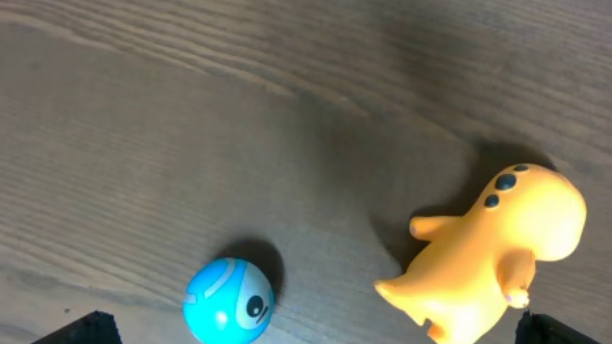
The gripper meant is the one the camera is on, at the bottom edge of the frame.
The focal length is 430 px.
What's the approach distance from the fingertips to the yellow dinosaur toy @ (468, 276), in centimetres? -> roughly 13.5 centimetres
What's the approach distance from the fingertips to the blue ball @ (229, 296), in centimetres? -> roughly 13.4 centimetres
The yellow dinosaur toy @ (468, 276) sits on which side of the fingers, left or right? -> right
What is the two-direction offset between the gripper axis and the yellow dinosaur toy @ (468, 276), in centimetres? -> right: 9.4 centimetres; down: 8.9 centimetres
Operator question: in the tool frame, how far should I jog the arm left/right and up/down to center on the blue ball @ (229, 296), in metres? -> left: 0.051 metres; down: 0.104 metres
